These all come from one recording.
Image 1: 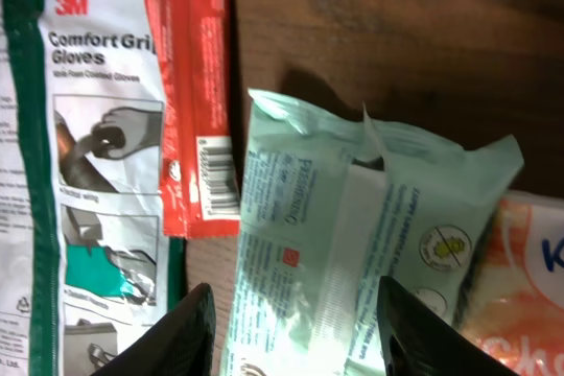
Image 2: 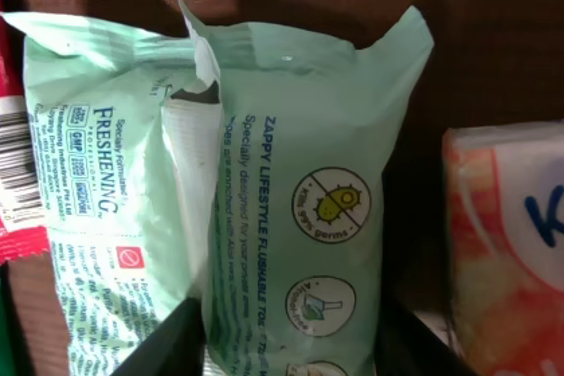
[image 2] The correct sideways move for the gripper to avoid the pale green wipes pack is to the right.
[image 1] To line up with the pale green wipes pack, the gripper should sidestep right.
